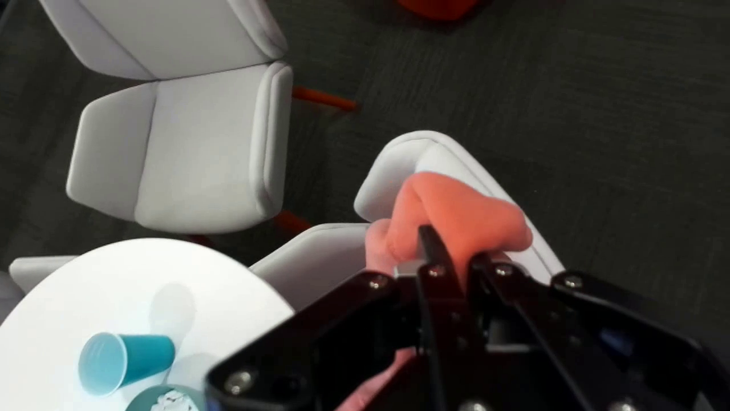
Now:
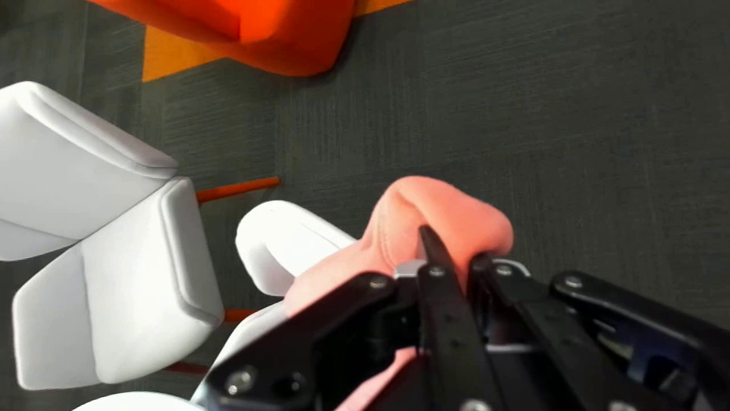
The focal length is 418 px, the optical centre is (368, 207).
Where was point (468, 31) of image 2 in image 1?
[605, 45]
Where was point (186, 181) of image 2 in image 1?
[290, 69]
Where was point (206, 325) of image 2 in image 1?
[262, 214]
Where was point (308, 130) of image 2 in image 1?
[404, 71]
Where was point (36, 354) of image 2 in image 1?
[88, 169]
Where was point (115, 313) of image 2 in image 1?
[172, 164]
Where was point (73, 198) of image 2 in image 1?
[181, 38]
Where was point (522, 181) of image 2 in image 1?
[592, 209]
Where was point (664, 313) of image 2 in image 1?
on the gripper
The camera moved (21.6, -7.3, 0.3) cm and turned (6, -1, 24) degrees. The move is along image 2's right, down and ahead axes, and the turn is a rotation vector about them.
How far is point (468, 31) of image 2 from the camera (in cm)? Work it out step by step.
Match in image 1: (605, 45)
Lens distortion: small
Corrected for the turn = (605, 45) rotated by (-6, 1, -24) degrees = (529, 12)
Parallax in x = 529 − 468 = 61 px
Pixels from centre = 529 − 368 = 161 px
Depth = (focal length × move right − pixels from centre × move ahead) ÷ parallax = (418 × 21.6 − 161 × 0.3) ÷ 61 = (9028.8 − 48.3) ÷ 61 = 8980.5 ÷ 61 = 147.2 cm
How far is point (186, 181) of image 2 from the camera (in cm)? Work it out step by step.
Match in image 1: (290, 69)
Lens distortion: small
Corrected for the turn = (290, 69) rotated by (-6, 1, -24) degrees = (260, 156)
Parallax in x = 260 − 186 = 74 px
Pixels from centre = 260 − 368 = -108 px
Depth = (focal length × move right − pixels from centre × move ahead) ÷ parallax = (418 × 21.6 − (-108) × 0.3) ÷ 74 = (9028.8 − (-32.4)) ÷ 74 = 9061.2 ÷ 74 = 122.4 cm
